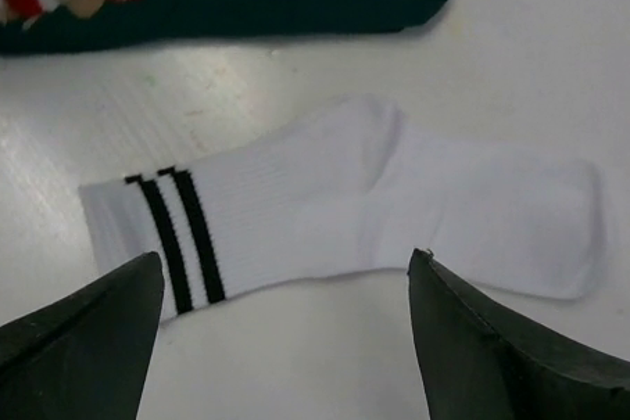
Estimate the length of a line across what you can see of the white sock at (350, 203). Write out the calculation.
Actual span ≈ 28.7 cm
Opposite edges: (86, 217), (601, 191)
Span in the image = √((601 − 86)² + (217 − 191)²) = 516 px
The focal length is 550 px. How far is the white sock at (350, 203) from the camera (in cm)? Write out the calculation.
Depth = focal length × actual span / span in the image = 550 × 28.7 / 516 = 30.6 cm
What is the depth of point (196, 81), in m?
0.302
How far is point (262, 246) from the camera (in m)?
0.297
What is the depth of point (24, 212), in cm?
29.1
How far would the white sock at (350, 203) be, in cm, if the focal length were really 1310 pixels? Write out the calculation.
Depth = focal length × actual span / span in the image = 1310 × 28.7 / 516 = 72.9 cm
